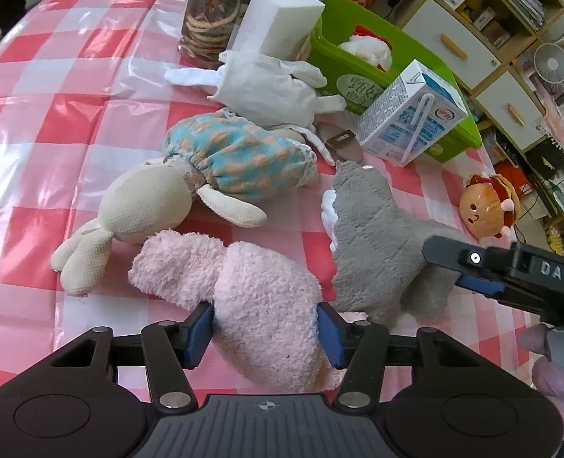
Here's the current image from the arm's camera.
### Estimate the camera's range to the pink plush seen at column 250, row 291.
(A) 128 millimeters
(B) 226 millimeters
A

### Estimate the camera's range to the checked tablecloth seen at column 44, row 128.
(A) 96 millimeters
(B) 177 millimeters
B

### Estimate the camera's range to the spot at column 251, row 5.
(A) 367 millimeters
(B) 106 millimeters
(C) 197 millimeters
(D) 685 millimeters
C

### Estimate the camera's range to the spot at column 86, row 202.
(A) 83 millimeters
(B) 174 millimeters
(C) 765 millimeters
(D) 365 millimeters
B

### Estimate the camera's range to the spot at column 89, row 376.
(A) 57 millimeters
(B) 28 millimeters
A

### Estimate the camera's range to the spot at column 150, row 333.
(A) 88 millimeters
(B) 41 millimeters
A

